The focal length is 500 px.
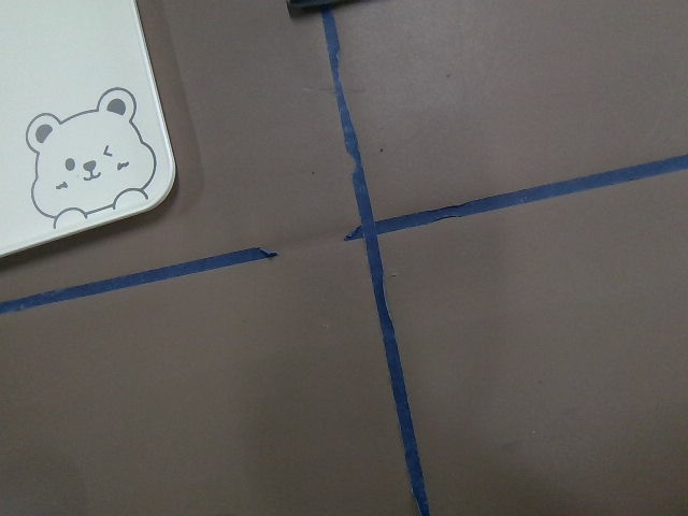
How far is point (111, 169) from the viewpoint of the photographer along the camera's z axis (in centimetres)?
40.6

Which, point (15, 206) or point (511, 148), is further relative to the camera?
point (15, 206)

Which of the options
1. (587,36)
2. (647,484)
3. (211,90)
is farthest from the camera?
(211,90)

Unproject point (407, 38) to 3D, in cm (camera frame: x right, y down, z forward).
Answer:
(4.8, -16.7, 38.0)

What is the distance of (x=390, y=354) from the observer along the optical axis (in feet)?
1.204

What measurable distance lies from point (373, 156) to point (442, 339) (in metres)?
0.146

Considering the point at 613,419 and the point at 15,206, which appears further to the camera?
the point at 15,206

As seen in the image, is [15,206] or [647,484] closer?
[647,484]

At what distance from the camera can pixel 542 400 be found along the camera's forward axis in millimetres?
350

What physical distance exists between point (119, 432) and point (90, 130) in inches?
9.70

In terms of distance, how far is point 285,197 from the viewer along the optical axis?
38.6 centimetres

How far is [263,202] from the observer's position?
38.8cm

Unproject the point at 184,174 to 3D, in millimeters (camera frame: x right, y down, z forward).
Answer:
(-129, -65, 398)

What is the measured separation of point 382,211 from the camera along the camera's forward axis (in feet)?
1.229

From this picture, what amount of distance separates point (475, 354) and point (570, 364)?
2.56 inches

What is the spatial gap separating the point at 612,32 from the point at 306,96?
0.750 ft

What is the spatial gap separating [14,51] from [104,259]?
0.666 ft

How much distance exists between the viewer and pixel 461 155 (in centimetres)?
36.9

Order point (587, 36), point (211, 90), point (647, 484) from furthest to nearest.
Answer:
1. point (211, 90)
2. point (587, 36)
3. point (647, 484)

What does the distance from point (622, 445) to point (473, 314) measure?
13.3 centimetres

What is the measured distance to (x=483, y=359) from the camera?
35.8 cm

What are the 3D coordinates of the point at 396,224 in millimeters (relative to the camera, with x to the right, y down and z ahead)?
(38, -24, 372)

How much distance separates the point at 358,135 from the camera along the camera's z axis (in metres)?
0.381
